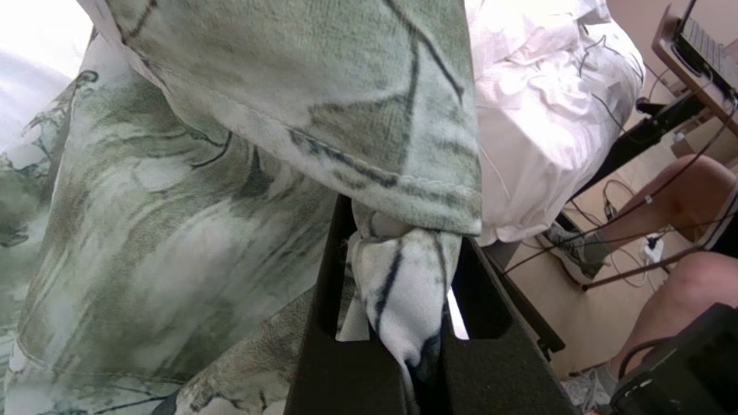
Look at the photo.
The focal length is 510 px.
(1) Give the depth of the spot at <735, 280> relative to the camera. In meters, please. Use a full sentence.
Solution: The spot at <735, 280> sits 1.05 meters from the camera.
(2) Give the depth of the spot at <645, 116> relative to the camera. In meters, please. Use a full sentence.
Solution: The spot at <645, 116> sits 1.38 meters from the camera.
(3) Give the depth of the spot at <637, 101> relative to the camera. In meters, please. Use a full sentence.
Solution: The spot at <637, 101> sits 1.36 meters from the camera.
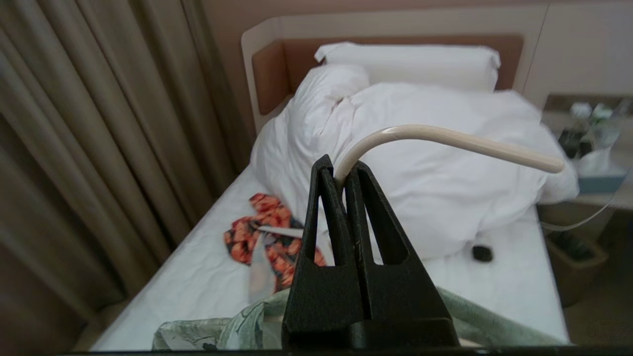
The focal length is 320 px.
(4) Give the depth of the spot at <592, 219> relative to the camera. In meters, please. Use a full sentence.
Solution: The spot at <592, 219> sits 1.28 meters from the camera.
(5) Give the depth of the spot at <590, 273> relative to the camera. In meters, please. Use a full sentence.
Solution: The spot at <590, 273> sits 1.27 meters from the camera.
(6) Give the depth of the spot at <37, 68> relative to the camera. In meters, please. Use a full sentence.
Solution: The spot at <37, 68> sits 1.26 meters from the camera.
